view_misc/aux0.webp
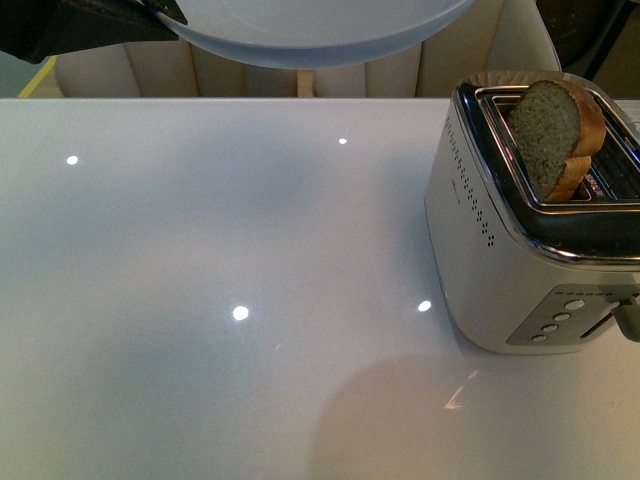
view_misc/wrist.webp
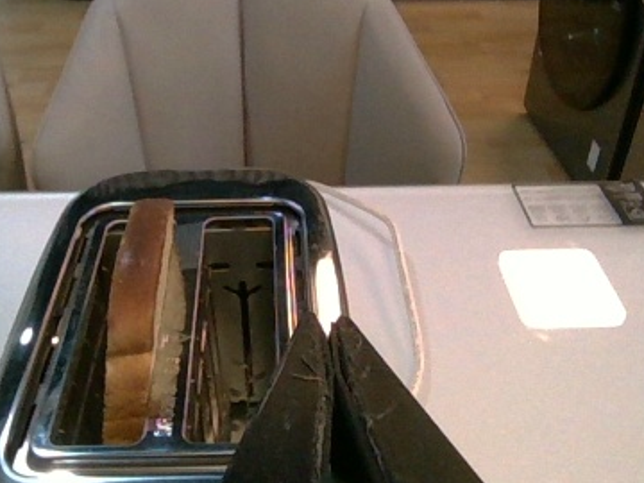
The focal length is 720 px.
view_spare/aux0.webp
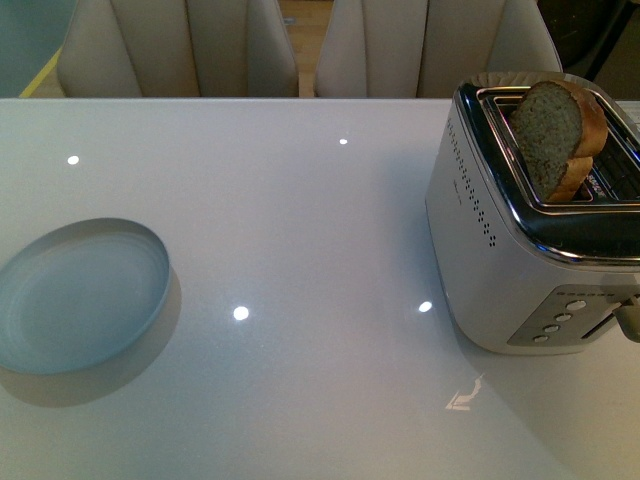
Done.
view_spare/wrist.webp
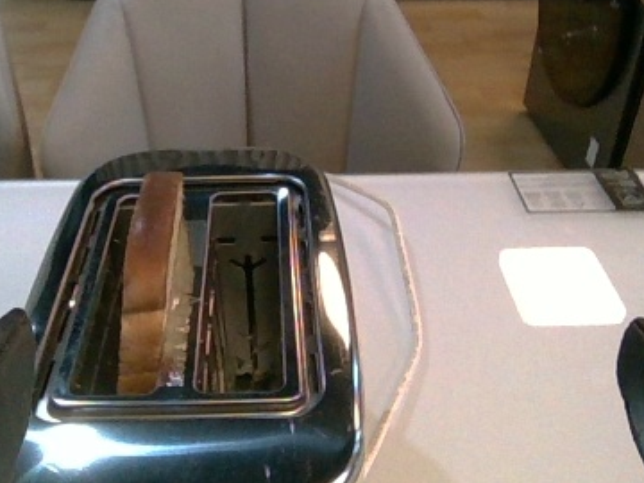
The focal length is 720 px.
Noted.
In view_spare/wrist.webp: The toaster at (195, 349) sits 31.2 centimeters from the camera.
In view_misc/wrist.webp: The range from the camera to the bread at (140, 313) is 28.5 centimeters.
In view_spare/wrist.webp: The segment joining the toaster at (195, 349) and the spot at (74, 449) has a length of 6.6 centimeters.
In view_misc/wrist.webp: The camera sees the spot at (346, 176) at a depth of 91.3 centimeters.
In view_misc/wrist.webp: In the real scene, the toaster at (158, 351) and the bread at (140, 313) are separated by 1.8 centimeters, point to point.
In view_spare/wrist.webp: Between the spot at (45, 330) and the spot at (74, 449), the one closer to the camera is the spot at (74, 449).
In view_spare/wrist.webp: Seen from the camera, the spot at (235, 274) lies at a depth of 44.1 centimeters.
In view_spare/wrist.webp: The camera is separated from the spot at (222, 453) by 27.1 centimeters.
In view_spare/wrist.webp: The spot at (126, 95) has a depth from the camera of 84.8 centimeters.
